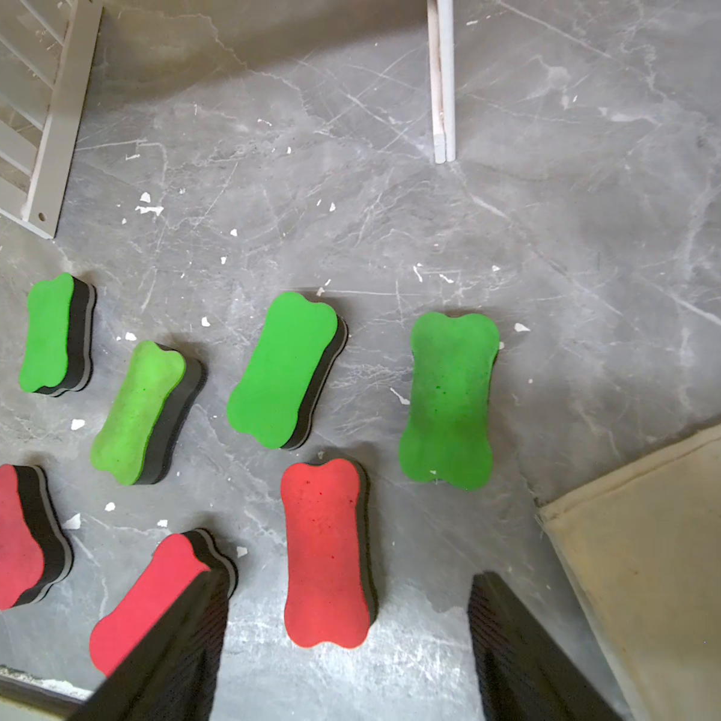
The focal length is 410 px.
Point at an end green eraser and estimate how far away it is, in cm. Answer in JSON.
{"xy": [61, 298], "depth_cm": 25.9}
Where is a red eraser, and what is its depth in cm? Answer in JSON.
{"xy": [330, 609], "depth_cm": 17.1}
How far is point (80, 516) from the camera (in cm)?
23.9
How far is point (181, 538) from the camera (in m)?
0.20
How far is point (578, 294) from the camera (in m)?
0.19
